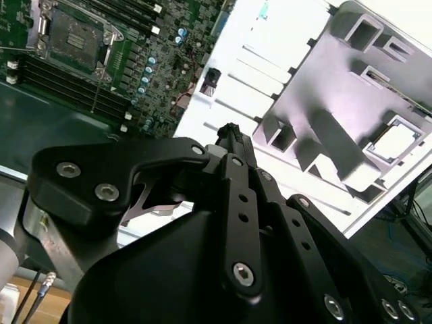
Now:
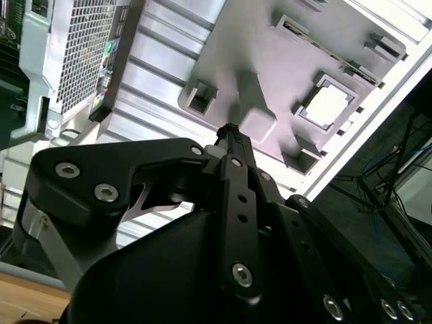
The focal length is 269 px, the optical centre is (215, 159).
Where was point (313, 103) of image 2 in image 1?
[382, 140]
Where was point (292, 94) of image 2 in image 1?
[359, 131]
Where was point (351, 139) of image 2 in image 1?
[410, 169]
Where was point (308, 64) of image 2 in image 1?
[378, 104]
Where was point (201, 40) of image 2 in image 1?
[282, 82]
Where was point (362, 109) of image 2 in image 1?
[424, 142]
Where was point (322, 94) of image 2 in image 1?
[392, 132]
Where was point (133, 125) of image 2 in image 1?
hidden
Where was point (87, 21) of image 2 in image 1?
hidden
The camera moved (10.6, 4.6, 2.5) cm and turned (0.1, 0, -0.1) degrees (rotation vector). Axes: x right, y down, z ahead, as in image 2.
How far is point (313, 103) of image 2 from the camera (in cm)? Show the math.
Match in image 1: (382, 140)
Lens distortion: small
Corrected for the turn = (382, 140) rotated by (-0.1, 0, 0.1) degrees = (382, 141)
Disparity in x = 382 - 313 = 69 px
Pixels from centre = 382 - 215 = 167 px
Depth = (focal length × move right - pixels from centre × move ahead) / disparity = (269 × 10.6 - 167 × 2.5) / 69 = (2851.4 - 417.5) / 69 = 2433.9 / 69 = 35.3 cm
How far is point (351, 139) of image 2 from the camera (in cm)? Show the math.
Match in image 1: (410, 169)
Lens distortion: small
Corrected for the turn = (410, 169) rotated by (-0.1, 0, 0.1) degrees = (410, 170)
Disparity in x = 410 - 351 = 59 px
Pixels from centre = 410 - 215 = 195 px
Depth = (focal length × move right - pixels from centre × move ahead) / disparity = (269 × 10.6 - 195 × 2.5) / 59 = (2851.4 - 487.5) / 59 = 2363.9 / 59 = 40.1 cm
